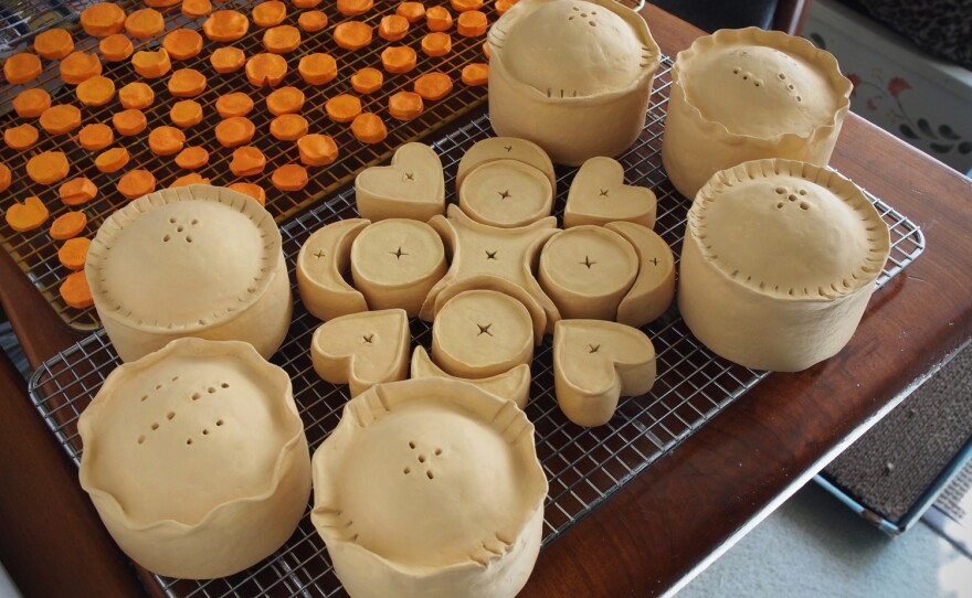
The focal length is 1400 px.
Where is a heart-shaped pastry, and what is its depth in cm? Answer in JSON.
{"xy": [599, 367], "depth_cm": 76.6}
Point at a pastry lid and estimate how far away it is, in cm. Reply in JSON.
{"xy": [182, 259], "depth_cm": 76.4}
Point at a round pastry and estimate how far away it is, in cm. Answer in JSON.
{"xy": [197, 458], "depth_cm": 69.1}
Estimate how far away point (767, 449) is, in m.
0.77
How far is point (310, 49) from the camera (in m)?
1.00
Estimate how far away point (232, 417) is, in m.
0.71
